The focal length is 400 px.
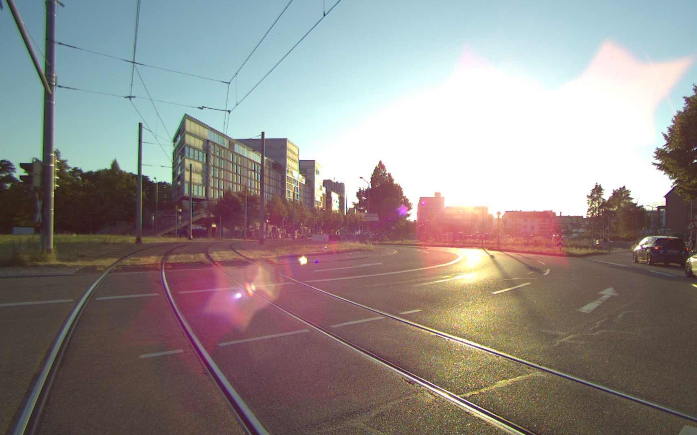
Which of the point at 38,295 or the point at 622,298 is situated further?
the point at 622,298

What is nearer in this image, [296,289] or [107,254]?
[296,289]

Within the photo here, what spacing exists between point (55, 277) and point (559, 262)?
17.6 meters

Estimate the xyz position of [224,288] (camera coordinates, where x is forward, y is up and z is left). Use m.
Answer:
(8.43, -1.43, 2.58)

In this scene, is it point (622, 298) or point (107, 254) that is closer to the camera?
point (622, 298)

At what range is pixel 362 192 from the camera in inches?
3075

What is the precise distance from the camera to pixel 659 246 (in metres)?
20.9

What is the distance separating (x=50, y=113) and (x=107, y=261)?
196 inches

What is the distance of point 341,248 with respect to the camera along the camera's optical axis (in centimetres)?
2151

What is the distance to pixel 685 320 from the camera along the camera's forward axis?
6182mm

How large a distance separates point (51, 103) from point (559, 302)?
15761mm

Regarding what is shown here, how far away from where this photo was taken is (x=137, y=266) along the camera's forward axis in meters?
12.0

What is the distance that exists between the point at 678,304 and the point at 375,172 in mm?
70349

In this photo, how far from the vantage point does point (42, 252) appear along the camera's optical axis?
1306 centimetres

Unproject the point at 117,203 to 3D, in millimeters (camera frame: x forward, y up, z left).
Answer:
(66195, 2147, 37052)

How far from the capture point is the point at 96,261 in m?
12.5

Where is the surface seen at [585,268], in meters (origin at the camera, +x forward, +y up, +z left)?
(14.39, -1.81, -8.73)

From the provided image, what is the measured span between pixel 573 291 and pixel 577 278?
112 inches

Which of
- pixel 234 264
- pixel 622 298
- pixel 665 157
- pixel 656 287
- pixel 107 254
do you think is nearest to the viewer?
pixel 622 298

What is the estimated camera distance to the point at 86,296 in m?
7.48

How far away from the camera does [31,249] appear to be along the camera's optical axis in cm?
1303

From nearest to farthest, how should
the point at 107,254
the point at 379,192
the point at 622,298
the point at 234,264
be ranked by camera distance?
the point at 622,298 → the point at 234,264 → the point at 107,254 → the point at 379,192

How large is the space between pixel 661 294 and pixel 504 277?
11.8 feet
